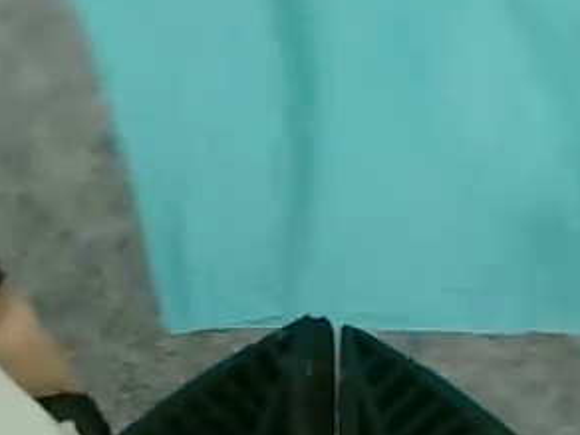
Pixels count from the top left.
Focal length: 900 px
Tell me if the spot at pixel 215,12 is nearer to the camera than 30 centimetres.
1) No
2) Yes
2

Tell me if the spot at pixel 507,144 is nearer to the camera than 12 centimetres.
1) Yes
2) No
2

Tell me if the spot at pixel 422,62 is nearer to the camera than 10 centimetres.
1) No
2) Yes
1

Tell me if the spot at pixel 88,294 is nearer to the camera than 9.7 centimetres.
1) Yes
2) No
2

